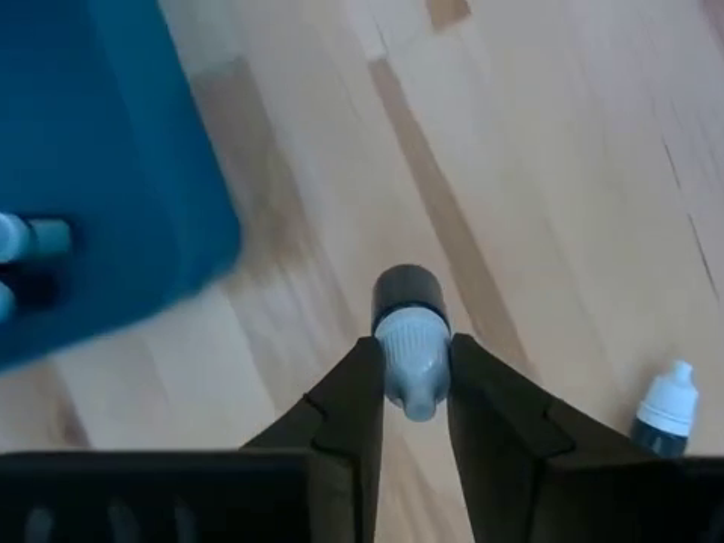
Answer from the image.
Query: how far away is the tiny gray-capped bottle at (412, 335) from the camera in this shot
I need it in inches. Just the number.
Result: 3.8
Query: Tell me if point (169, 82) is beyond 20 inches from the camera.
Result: No
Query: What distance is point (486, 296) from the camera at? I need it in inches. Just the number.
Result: 7.5
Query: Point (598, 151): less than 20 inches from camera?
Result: Yes
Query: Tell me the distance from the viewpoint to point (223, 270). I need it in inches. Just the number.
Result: 7.9
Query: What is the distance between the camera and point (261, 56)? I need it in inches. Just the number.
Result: 7.7
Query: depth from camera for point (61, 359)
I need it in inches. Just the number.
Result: 8.7
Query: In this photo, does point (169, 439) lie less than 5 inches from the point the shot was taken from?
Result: No
